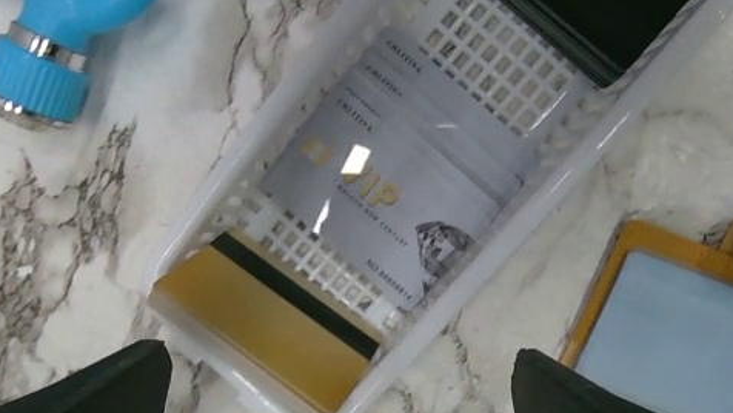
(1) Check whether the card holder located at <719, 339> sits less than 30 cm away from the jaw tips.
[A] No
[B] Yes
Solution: B
